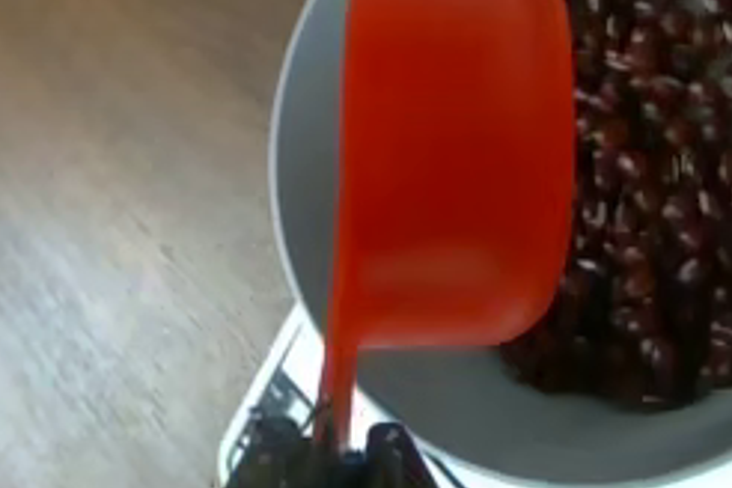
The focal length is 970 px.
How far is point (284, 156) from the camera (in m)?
0.20
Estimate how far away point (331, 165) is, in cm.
20.3
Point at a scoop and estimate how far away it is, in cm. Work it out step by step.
Location: (453, 165)
Endpoints: (341, 182), (572, 197)
Apparent span = √((572 − 341)² + (197 − 182)²) = 231 px
Real span ≈ 3.2 cm
Depth = focal length × real span ÷ apparent span = 970 × 3.2 ÷ 231 = 13.4 cm
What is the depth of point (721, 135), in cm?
18.4
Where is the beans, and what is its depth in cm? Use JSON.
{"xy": [712, 206], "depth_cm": 18.1}
